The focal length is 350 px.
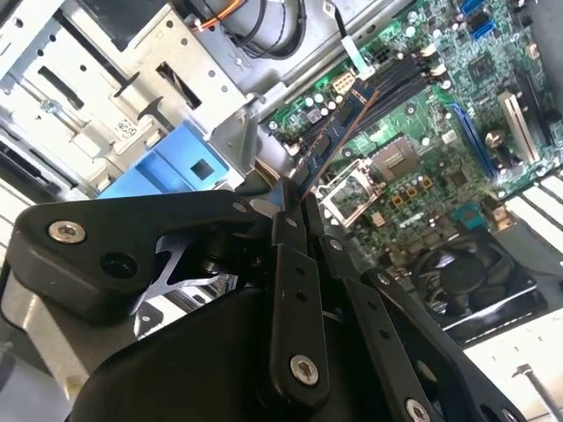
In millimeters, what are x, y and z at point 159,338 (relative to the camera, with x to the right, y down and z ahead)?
(-22, 24, 64)

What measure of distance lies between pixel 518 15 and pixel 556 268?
227 mm

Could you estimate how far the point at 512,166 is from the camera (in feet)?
1.227

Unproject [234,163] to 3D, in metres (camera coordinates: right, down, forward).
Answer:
(-0.030, -0.031, 0.224)

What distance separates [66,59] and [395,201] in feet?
1.097

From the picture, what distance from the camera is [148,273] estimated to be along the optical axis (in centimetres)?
7.2

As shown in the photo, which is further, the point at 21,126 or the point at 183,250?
the point at 21,126

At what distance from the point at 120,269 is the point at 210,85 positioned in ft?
0.477

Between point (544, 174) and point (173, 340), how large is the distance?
46.1cm

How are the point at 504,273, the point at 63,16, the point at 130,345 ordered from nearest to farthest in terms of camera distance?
the point at 130,345
the point at 63,16
the point at 504,273

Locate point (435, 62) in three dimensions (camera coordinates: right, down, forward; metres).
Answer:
(0.142, -0.136, 0.317)

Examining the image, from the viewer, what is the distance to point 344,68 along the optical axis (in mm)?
323

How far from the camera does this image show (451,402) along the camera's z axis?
8.1 cm

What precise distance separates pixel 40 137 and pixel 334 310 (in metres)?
0.205

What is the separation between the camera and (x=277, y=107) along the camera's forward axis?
1.153 feet

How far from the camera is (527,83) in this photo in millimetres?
332

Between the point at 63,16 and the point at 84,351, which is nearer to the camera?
the point at 84,351

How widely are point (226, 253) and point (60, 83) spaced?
0.514ft

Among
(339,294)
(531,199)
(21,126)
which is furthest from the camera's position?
(531,199)

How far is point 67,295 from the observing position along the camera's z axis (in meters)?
0.065

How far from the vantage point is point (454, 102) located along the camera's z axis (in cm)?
34.1

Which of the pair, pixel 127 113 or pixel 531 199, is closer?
pixel 127 113

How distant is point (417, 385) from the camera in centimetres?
7.1
